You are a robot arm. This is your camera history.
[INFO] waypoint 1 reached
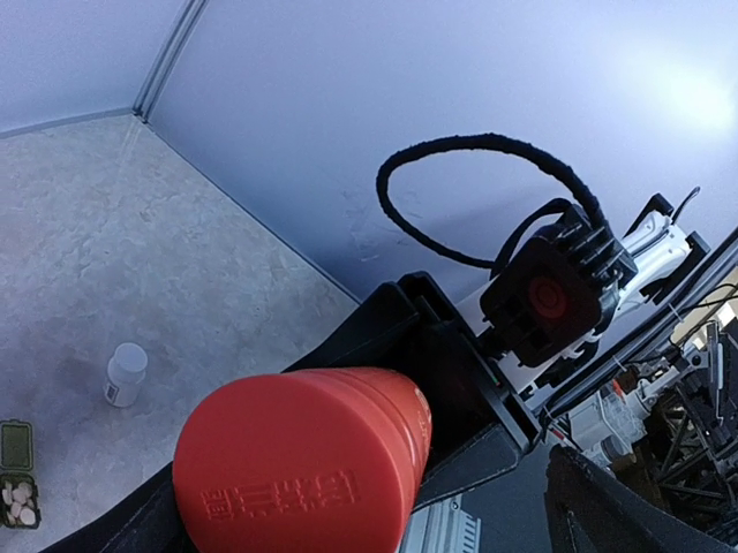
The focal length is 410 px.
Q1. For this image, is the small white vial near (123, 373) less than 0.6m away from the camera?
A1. Yes.

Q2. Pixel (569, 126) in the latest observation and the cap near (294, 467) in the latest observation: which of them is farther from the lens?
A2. Pixel (569, 126) in the latest observation.

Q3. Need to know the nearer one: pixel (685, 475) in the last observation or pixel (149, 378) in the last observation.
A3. Pixel (149, 378) in the last observation.

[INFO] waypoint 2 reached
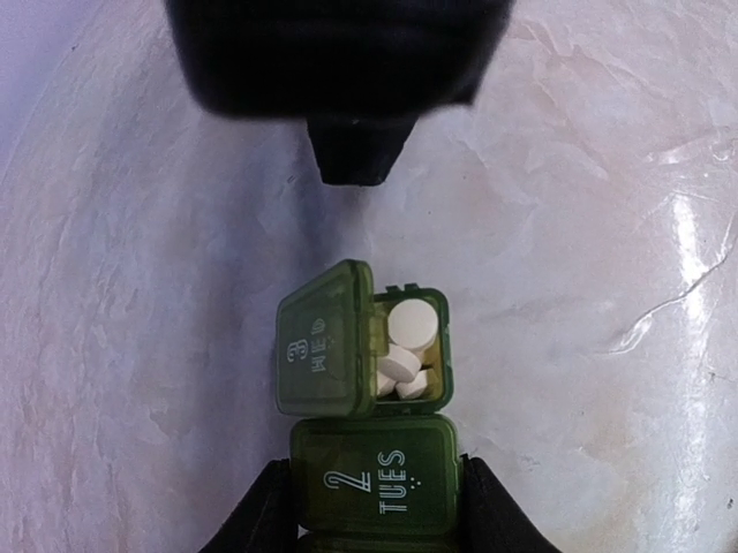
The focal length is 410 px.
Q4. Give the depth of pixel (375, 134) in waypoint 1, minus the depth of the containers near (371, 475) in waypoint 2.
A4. 0.549m.

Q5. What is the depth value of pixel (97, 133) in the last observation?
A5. Approx. 0.226m.

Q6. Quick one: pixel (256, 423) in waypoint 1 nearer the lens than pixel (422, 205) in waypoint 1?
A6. Yes.

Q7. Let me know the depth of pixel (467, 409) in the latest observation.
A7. Approx. 0.105m.

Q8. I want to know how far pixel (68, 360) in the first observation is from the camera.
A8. Approx. 0.292m.

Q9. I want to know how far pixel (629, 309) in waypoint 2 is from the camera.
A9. Approx. 0.098m.

